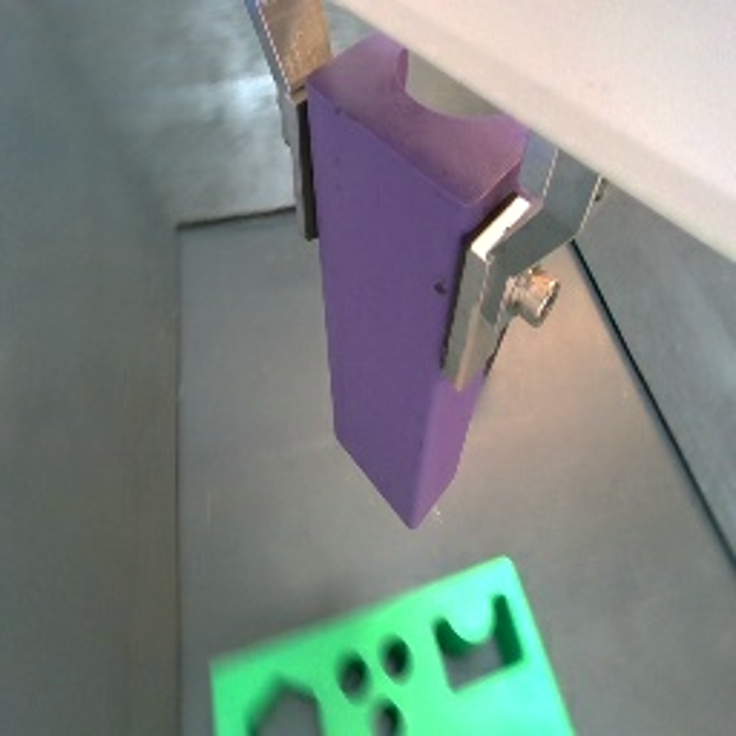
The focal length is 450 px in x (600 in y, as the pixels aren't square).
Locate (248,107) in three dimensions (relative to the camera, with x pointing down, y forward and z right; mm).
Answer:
(-240, 543, -134)

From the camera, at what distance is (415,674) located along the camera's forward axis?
0.314 m

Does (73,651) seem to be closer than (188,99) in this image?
Yes

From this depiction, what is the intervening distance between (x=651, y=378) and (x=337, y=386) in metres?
0.429

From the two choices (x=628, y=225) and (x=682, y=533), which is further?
(x=628, y=225)

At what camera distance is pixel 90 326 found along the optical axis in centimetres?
39.2

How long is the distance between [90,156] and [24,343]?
20.4 cm

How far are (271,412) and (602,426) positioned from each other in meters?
0.345

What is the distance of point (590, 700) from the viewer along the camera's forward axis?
0.359 meters

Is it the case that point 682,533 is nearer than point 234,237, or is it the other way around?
point 682,533

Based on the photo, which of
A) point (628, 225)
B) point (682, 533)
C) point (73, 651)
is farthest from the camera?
point (628, 225)

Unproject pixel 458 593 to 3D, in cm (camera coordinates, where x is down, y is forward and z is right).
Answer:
(12.7, 34.0, 7.5)

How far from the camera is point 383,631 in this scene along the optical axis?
1.066 ft

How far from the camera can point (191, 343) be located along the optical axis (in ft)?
1.582

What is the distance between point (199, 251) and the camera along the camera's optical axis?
0.539 metres

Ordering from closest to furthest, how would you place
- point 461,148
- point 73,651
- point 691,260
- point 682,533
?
point 461,148, point 73,651, point 682,533, point 691,260

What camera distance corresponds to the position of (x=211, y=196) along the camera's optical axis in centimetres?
54.9

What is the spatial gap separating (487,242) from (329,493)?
1.101 ft

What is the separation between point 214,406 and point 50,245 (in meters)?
0.177

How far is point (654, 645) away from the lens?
0.381m

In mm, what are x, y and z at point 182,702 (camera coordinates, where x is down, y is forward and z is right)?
(190, 340, -135)

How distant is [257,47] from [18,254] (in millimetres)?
321

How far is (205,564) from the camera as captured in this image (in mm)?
385
